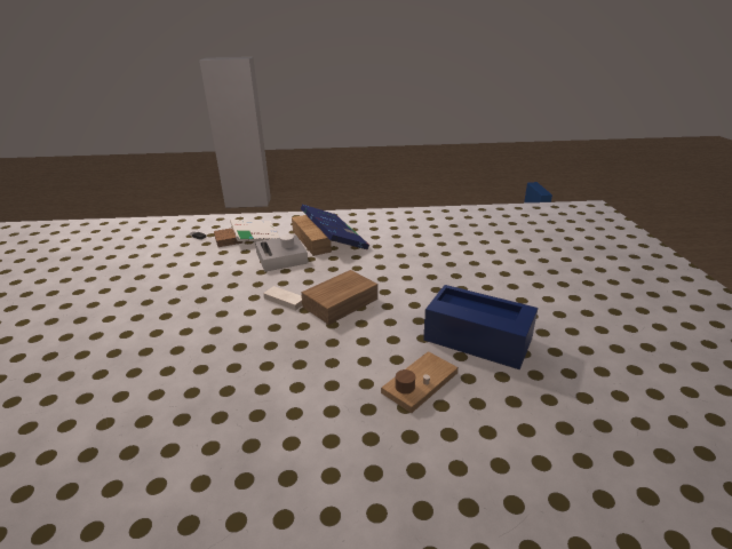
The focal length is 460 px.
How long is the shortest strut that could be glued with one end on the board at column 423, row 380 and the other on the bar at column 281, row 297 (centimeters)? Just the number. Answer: 20.9
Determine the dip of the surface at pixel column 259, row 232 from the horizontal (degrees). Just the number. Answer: 12
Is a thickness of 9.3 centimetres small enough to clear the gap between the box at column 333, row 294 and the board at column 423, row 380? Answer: yes
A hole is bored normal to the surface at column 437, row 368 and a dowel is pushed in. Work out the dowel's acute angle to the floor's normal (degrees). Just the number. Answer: 0
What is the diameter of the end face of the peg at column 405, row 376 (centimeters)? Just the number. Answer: 2.3
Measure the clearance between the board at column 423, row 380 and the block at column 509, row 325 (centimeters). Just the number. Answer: 2.9
